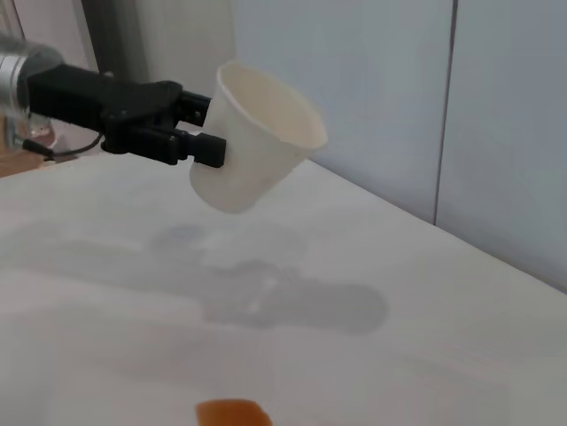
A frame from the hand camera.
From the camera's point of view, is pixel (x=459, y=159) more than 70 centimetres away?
No.
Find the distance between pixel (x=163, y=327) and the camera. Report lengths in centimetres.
45.8 centimetres.
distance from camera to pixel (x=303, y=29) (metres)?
0.696 metres.
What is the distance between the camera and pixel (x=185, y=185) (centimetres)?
70.7 centimetres.
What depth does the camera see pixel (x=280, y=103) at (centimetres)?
42.8 centimetres.
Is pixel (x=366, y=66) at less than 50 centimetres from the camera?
No.
